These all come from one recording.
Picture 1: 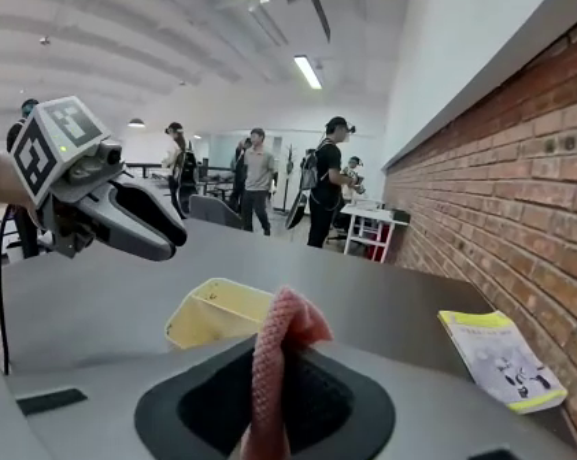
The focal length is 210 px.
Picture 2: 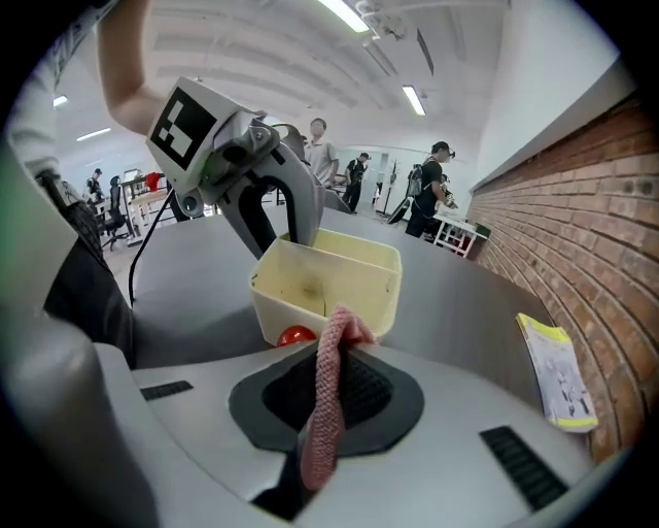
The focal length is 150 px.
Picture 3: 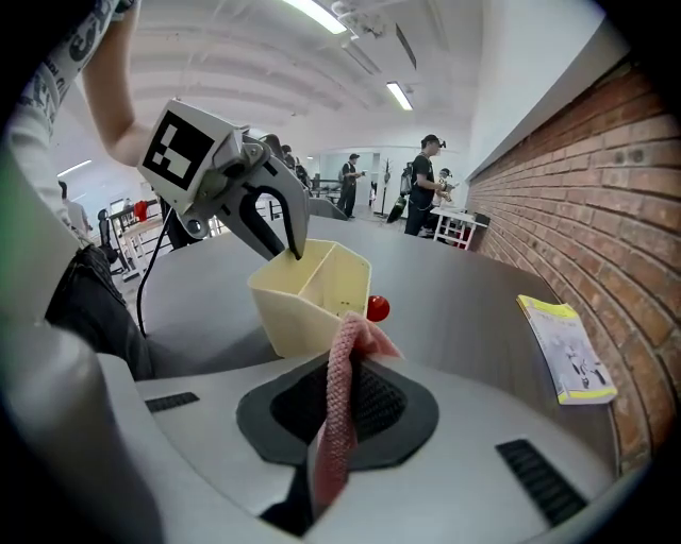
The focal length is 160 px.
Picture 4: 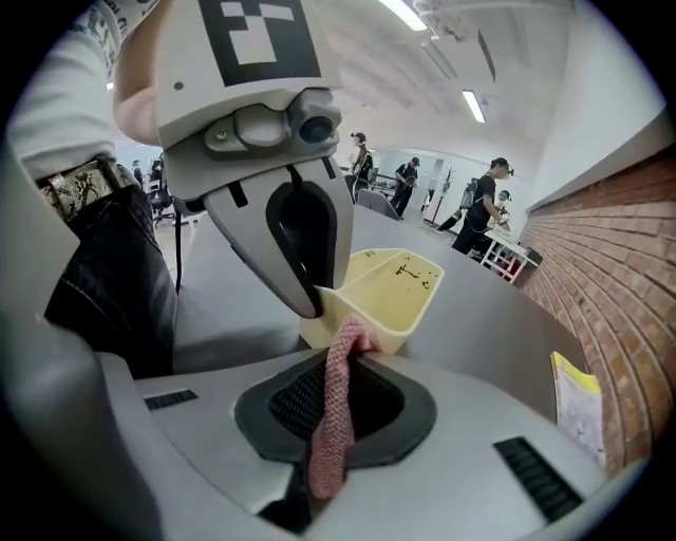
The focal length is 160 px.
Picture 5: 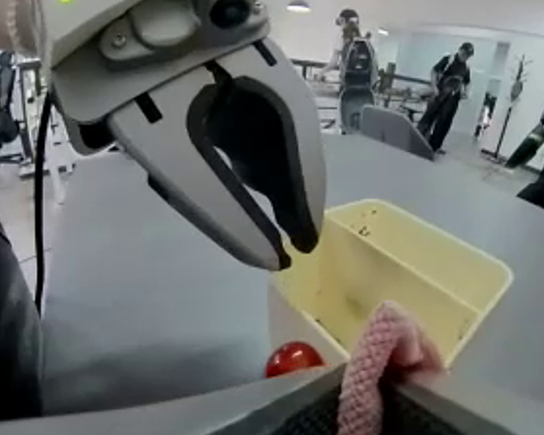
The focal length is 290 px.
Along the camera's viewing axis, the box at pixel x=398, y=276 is 15.3 cm out.
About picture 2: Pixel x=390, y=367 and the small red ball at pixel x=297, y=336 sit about 8.3 cm from each other.
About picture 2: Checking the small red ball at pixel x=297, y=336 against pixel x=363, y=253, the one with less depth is the small red ball at pixel x=297, y=336.
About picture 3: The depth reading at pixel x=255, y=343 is 18.4 cm.
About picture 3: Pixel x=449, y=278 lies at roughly 35.0 cm from the camera.
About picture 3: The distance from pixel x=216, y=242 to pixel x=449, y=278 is 77.1 cm.
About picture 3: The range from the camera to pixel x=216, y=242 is 51.4 cm.
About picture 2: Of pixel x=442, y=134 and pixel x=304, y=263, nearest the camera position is pixel x=304, y=263.
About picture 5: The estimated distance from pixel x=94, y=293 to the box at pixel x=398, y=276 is 27.8 cm.
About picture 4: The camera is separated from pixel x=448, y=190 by 396.8 cm.
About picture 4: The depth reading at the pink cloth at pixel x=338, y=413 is 5.6 cm.
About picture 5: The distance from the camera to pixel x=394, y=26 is 460.6 cm.
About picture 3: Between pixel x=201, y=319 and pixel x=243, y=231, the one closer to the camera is pixel x=243, y=231.
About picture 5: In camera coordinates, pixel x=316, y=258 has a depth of 20.6 cm.
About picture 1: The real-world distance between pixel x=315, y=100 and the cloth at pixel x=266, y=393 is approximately 586.1 cm.
